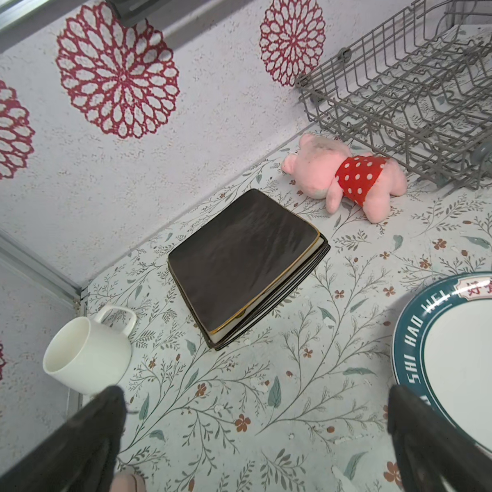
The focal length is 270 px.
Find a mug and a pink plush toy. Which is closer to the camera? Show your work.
Mug: pixel (89, 351), depth ≈ 39.1 cm
Pink plush toy: pixel (330, 175), depth ≈ 45.0 cm
Comparison: 39.1 < 45.0
Closer: mug
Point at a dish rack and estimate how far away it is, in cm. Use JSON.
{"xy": [451, 99], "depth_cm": 53.2}
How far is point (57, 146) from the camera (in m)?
0.532
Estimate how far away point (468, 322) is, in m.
0.286
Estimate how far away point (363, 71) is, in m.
0.700
